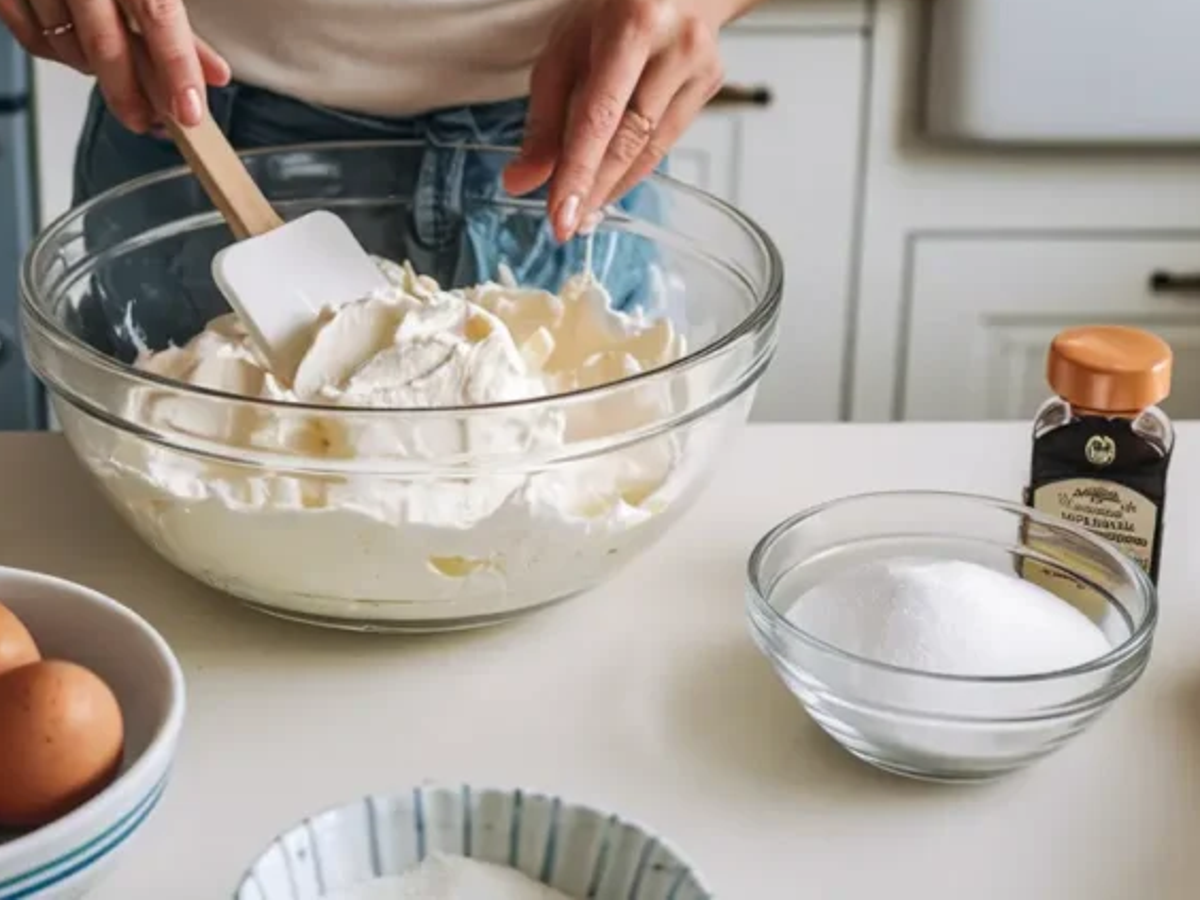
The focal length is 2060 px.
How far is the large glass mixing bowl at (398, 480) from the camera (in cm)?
80.4
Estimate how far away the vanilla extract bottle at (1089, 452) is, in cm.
84.3
